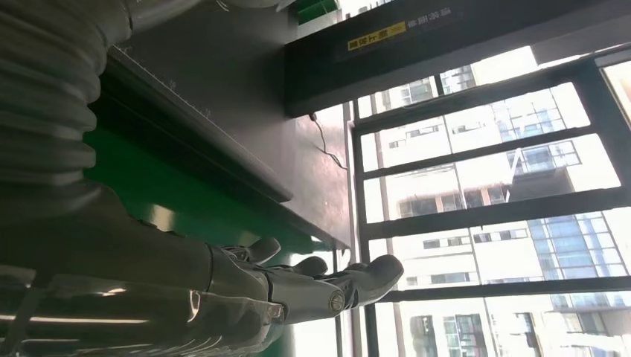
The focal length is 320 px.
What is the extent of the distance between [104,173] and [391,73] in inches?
14.70

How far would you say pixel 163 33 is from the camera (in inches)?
11.88

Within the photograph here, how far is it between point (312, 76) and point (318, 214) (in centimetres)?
27.4

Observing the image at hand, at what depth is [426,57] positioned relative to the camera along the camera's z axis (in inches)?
16.85

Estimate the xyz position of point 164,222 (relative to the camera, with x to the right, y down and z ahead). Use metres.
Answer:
(-0.179, 0.048, 0.379)

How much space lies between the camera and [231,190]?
18.62 inches

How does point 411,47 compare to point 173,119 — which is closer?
point 173,119

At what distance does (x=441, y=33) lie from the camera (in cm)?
42.9

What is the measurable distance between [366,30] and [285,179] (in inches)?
10.29

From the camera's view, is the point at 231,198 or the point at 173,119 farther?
the point at 231,198

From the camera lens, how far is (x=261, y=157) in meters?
0.43

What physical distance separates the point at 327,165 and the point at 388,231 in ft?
9.00

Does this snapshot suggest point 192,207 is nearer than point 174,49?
No

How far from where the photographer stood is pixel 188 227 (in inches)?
16.21

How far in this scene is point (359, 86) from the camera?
47.0 cm

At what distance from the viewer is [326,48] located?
516 mm

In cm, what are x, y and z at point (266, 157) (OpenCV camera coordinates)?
(-6.5, -3.5, 44.1)

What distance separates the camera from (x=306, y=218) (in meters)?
0.59

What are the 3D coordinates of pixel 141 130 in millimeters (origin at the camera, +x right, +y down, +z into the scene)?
(-180, -54, 331)

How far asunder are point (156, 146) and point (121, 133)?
38 millimetres

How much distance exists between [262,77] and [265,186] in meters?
0.16
